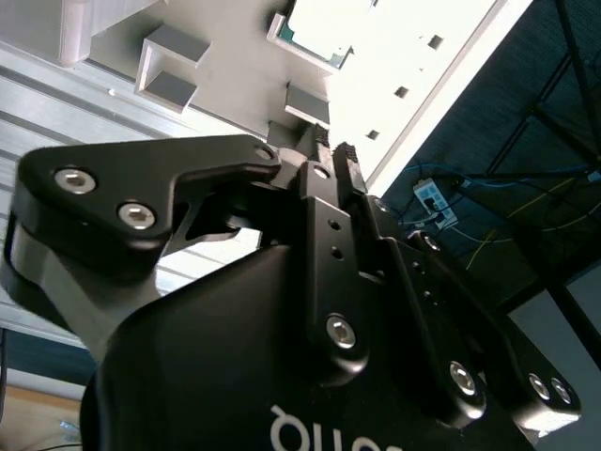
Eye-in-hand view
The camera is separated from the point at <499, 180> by 124.4cm.
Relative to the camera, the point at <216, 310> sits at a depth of 6.9cm.
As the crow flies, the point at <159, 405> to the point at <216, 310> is 2.0cm.
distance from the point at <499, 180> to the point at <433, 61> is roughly 113.2cm
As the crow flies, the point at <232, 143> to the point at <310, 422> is 8.0cm.
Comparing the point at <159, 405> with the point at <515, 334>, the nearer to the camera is the point at <159, 405>.
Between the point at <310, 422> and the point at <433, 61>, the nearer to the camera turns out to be the point at <310, 422>.
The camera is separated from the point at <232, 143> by 11.3cm.
